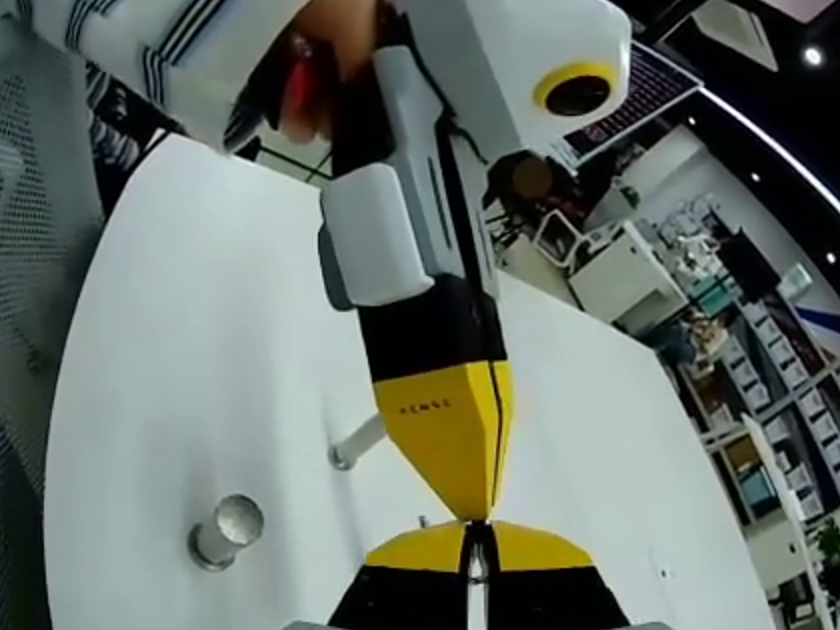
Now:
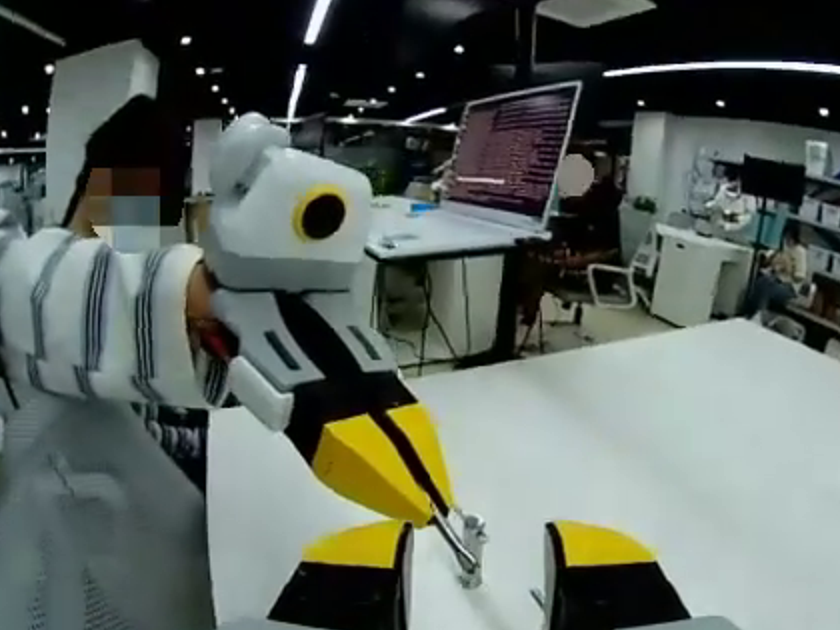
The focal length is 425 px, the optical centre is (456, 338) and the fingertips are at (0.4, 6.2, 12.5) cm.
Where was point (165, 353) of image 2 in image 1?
[220, 45]
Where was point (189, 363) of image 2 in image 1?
[243, 79]
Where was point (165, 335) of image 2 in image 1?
[240, 21]
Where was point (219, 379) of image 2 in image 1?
[251, 117]
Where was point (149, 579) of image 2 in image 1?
[9, 284]
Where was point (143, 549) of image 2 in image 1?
[16, 249]
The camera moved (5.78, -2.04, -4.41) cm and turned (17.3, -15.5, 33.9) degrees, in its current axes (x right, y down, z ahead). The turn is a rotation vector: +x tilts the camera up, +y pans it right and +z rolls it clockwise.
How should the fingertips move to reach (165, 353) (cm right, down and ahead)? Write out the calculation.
Match in image 1: (220, 45)
Lens distortion: too large to triangulate
Estimated depth ≈ 19.6 cm
Right of the camera ≈ -16.3 cm
Down from the camera ≈ 0.8 cm
From the fingertips = (right, down, depth) - fingertips = (-16.3, 0.8, 19.6) - (0.4, 6.2, 12.5) = (-16.7, -5.4, 7.1) cm
Between the fingers? no
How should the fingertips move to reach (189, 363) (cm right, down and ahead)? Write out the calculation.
Match in image 1: (243, 79)
Lens distortion: too large to triangulate
Estimated depth ≈ 20.0 cm
Right of the camera ≈ -14.7 cm
Down from the camera ≈ 1.3 cm
From the fingertips = (right, down, depth) - fingertips = (-14.7, 1.3, 20.0) - (0.4, 6.2, 12.5) = (-15.1, -4.9, 7.5) cm
Between the fingers? no
